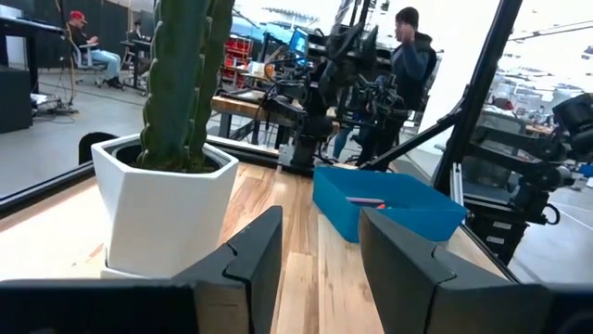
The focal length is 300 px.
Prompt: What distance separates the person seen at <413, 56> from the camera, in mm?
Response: About 607 mm

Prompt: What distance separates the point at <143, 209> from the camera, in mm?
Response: About 270 mm

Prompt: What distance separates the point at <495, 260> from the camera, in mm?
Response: About 537 mm

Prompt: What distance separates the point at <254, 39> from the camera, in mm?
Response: About 4495 mm

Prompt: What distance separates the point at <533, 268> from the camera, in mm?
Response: About 2393 mm

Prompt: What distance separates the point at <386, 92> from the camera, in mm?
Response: About 665 mm

